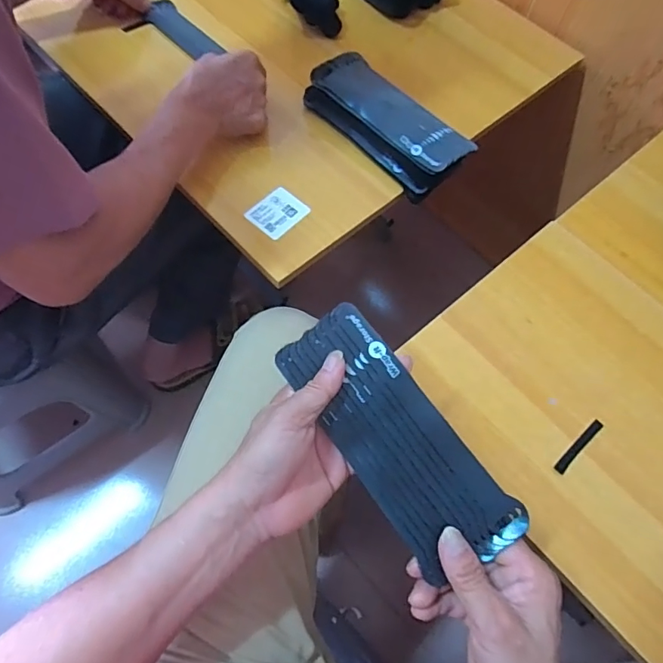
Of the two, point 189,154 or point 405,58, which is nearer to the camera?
point 189,154

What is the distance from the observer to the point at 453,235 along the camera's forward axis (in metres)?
1.095

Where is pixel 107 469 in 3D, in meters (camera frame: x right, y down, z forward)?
(-0.423, 0.260, 0.902)

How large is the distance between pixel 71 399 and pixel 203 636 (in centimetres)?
53.0

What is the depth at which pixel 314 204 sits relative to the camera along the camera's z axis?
0.551 m

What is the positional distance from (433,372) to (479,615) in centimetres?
21.1

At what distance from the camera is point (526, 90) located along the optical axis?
25.57 inches

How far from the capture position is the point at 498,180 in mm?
964

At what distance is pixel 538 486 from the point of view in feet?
1.379

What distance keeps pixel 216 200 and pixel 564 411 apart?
427 mm

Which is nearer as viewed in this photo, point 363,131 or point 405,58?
point 363,131

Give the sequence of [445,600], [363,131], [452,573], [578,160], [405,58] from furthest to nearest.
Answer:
1. [578,160]
2. [405,58]
3. [363,131]
4. [445,600]
5. [452,573]

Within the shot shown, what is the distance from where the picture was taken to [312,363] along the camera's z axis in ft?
1.166

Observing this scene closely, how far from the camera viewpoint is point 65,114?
0.621m

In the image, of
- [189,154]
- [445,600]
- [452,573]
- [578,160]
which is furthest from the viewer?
[578,160]

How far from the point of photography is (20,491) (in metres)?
0.796

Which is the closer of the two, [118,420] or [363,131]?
[363,131]

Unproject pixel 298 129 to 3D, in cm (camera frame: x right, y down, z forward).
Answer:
(-4.2, -25.6, 60.5)

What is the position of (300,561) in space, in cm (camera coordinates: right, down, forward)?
(-2.8, 21.3, 44.2)

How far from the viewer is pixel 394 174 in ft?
1.855

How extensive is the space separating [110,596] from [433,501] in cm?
21.8

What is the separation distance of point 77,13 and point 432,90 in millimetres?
509

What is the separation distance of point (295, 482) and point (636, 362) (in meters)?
0.381
